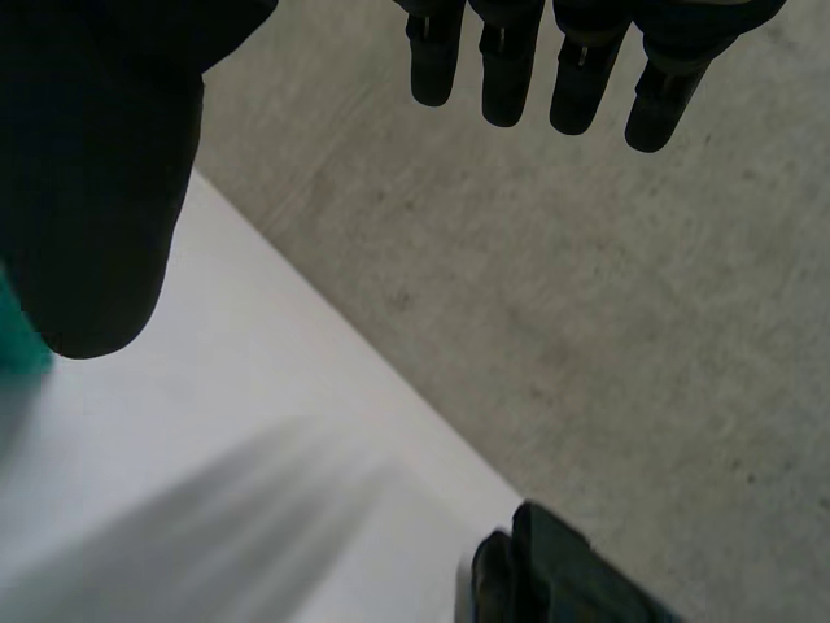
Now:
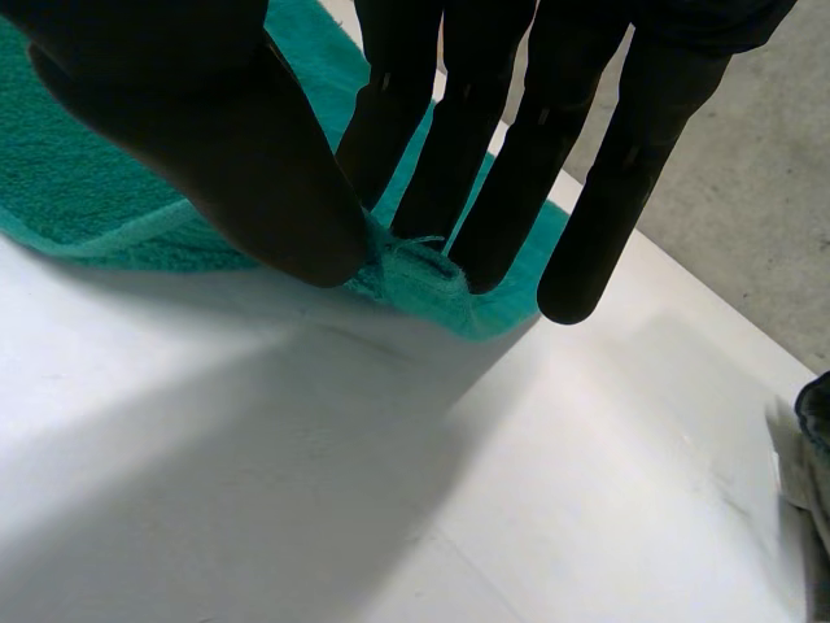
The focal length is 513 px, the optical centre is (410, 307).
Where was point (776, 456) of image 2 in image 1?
[455, 613]
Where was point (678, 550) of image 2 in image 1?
out of view
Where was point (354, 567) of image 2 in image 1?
out of view
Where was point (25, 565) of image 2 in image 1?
out of view
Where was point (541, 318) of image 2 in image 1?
[227, 489]
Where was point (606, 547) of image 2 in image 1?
out of view
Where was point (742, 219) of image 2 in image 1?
[475, 368]
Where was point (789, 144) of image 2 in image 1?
[507, 309]
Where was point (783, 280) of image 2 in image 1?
[506, 423]
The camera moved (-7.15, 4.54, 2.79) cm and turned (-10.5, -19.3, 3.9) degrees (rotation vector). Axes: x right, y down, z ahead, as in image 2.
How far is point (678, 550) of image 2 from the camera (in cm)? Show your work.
Match in image 1: out of view, so can't triangulate
Depth by eye ~ 21.3 cm
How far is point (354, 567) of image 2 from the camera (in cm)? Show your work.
Match in image 1: out of view, so can't triangulate
Depth by eye ~ 13.9 cm
